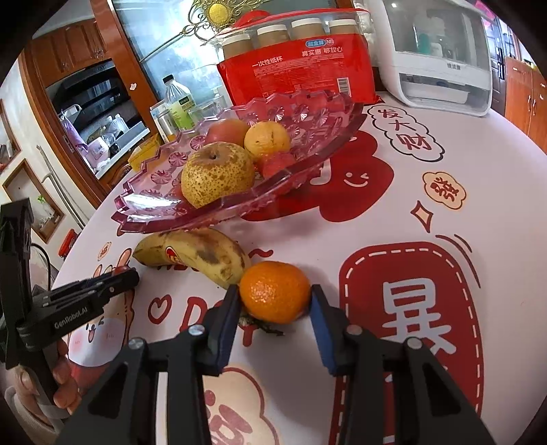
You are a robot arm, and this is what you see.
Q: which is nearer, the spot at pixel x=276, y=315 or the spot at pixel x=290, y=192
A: The spot at pixel x=276, y=315
